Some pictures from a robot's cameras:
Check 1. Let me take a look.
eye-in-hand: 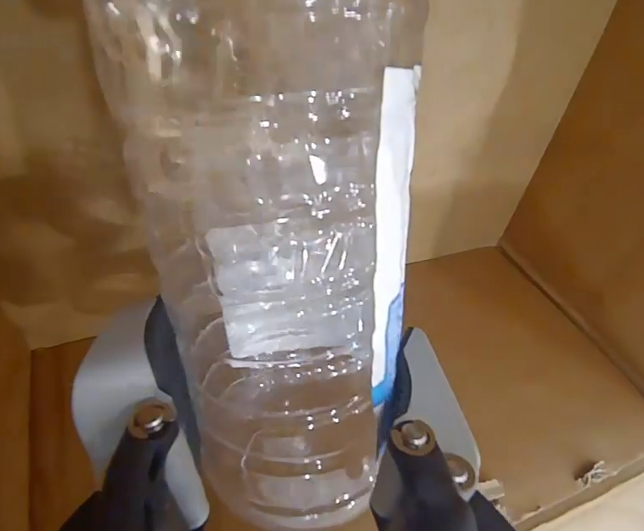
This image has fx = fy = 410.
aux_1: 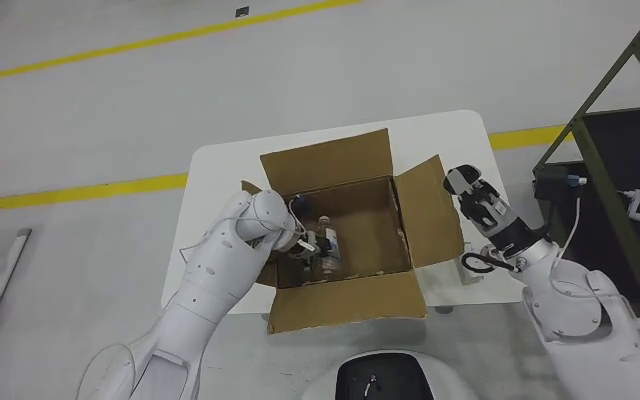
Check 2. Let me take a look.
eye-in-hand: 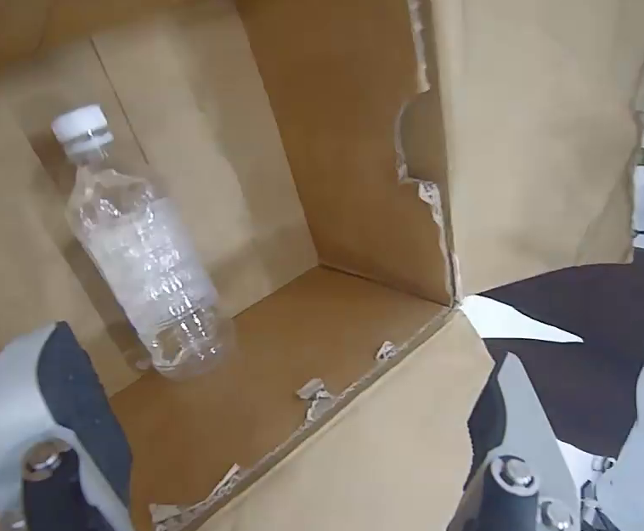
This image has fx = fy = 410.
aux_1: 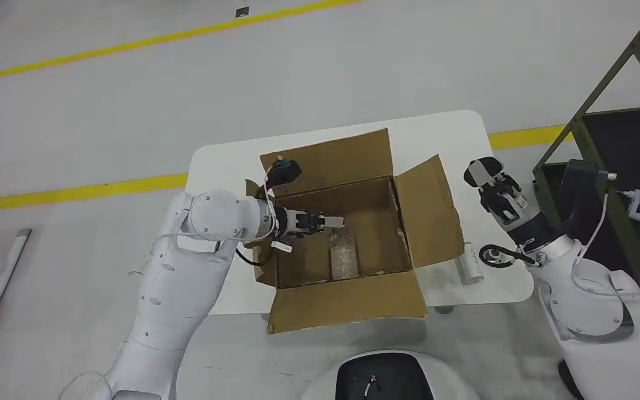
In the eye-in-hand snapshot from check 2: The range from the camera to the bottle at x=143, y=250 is 26 cm.
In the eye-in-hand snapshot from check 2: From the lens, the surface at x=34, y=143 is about 25 cm away.
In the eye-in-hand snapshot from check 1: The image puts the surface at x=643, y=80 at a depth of 20 cm.
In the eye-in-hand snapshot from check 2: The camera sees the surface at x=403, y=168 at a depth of 27 cm.
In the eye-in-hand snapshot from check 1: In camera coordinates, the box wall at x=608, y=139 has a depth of 22 cm.
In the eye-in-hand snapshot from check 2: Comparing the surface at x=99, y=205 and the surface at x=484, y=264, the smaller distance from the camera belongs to the surface at x=99, y=205.
